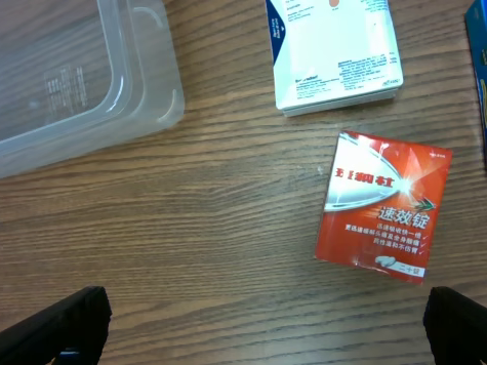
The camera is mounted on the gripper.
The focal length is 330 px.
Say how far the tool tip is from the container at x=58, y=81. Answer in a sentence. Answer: The gap between the jaw tips and the container at x=58, y=81 is about 30.9 cm.
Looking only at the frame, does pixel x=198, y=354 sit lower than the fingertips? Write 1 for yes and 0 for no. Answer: 1.
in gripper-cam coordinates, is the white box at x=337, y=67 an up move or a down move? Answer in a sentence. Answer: In my own camera frame, to point at the white box at x=337, y=67 I have to go up.
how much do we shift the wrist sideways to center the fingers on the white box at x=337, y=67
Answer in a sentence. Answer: Relative to the jaws, the side-to-side position of the white box at x=337, y=67 is 4.6 cm to the right.
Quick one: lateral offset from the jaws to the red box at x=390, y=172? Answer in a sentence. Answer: Measured left/right from the fingertips, the red box at x=390, y=172 sits 7.9 cm to the right.
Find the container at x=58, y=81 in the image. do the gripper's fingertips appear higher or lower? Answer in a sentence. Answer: In the image, the gripper's fingertips appear lower than the container at x=58, y=81.
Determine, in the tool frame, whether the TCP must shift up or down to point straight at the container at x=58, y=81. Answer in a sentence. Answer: For pointing at the container at x=58, y=81, the required vertical shift in the gripper's frame is up.
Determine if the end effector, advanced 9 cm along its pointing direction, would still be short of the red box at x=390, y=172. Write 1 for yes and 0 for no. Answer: 1
